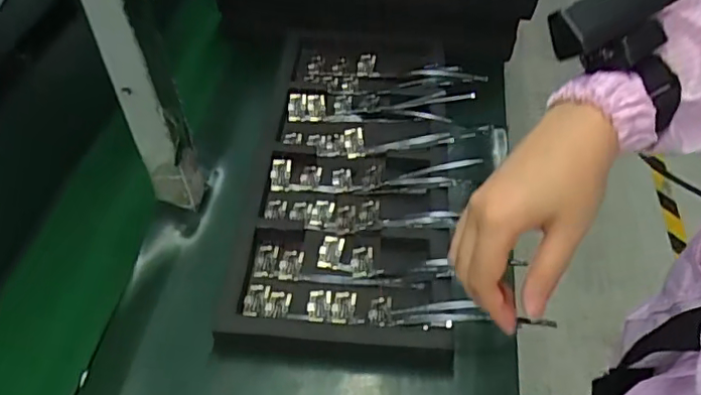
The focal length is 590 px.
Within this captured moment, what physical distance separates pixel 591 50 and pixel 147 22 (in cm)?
35.4

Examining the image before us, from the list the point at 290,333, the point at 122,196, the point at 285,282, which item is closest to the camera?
the point at 290,333

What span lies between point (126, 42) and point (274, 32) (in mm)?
406

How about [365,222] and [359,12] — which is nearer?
[365,222]

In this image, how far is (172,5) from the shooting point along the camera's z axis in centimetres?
81.5

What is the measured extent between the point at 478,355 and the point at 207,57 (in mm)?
597

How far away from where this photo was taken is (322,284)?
601 mm

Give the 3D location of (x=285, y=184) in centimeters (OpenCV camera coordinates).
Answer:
(-7.5, -1.5, 68.9)

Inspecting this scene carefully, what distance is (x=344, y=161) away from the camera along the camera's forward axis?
0.721 meters

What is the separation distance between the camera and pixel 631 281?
1.663 m

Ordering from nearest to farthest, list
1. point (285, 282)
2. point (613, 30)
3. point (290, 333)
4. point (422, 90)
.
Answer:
point (613, 30) < point (290, 333) < point (285, 282) < point (422, 90)

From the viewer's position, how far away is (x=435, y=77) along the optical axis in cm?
81.6

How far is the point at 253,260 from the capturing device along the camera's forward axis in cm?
62.1

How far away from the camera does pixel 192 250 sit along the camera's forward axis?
0.636 m

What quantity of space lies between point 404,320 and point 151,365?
23.7 cm

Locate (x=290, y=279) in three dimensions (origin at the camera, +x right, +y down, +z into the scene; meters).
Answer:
(-0.061, 0.084, 0.607)

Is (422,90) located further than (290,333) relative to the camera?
Yes

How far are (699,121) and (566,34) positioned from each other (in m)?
0.098

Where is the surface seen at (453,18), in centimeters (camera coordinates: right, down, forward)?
(14.5, -25.1, 83.4)

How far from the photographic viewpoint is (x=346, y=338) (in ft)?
1.781

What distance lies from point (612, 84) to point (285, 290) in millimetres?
367

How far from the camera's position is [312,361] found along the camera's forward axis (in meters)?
0.569

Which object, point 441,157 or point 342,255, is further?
point 441,157
